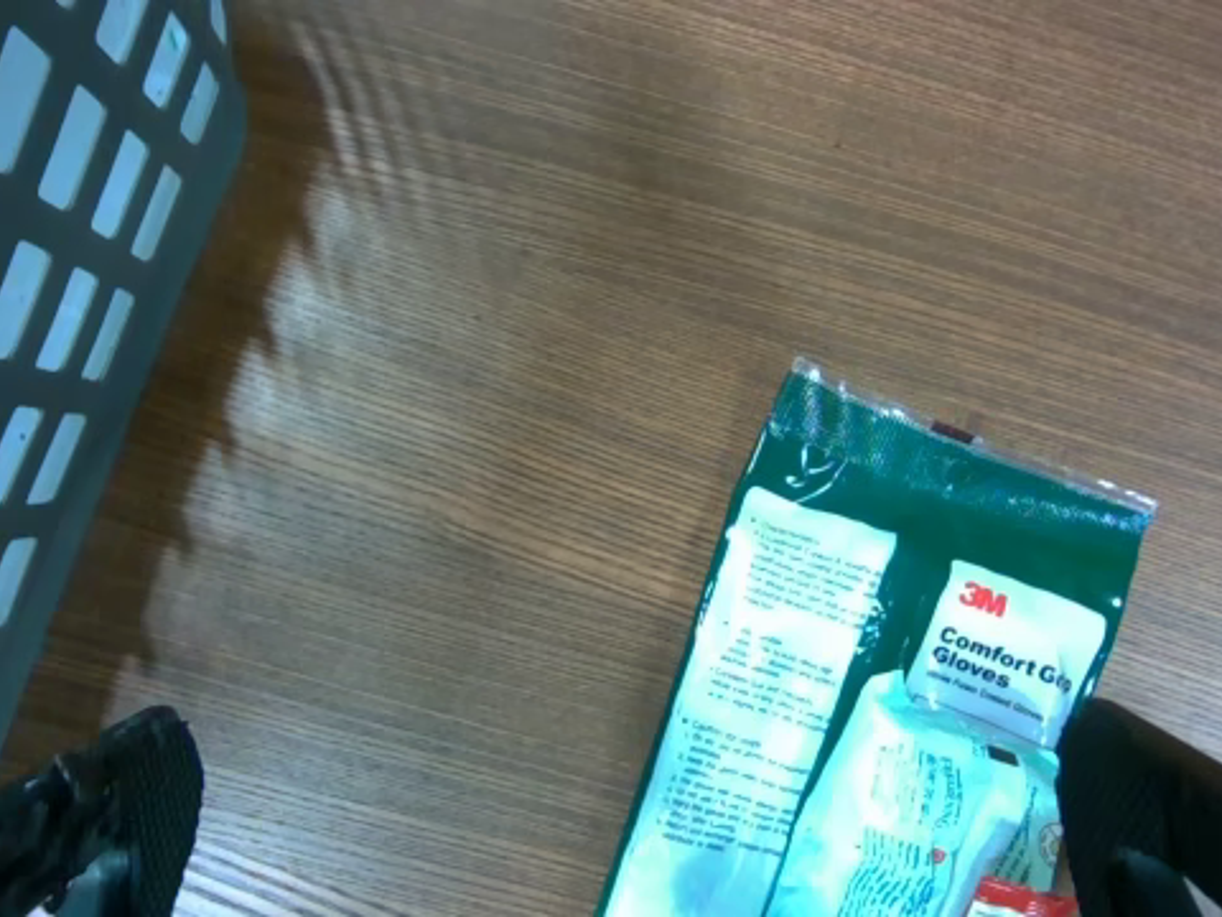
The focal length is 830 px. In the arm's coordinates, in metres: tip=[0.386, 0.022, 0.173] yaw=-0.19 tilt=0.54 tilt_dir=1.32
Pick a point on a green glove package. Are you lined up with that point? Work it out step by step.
Green glove package: at (920, 574)
Spot straight below the gripper: (607, 606)
Offset right in the picture ~ 0.102 m
Offset up in the picture ~ 0.013 m
Picture right, in the arm's axes = (cos(yaw), sin(yaw)) = (cos(-0.19), sin(-0.19)) = (0.982, -0.189)
Picture up, in the arm's axes = (-sin(yaw), cos(yaw)) = (0.189, 0.982)
Move = offset right * picture right + offset up * picture up = 0.102 * (0.982, -0.189) + 0.013 * (0.189, 0.982) = (0.103, -0.007) m
New position = tip + move = (0.386, 0.022) + (0.103, -0.007) = (0.489, 0.015) m
Distance to move = sqrt(0.103**2 + (-0.007)**2) = 0.103 m
Lined up (within 0.02 m)? 0.103 >= 0.02, so no
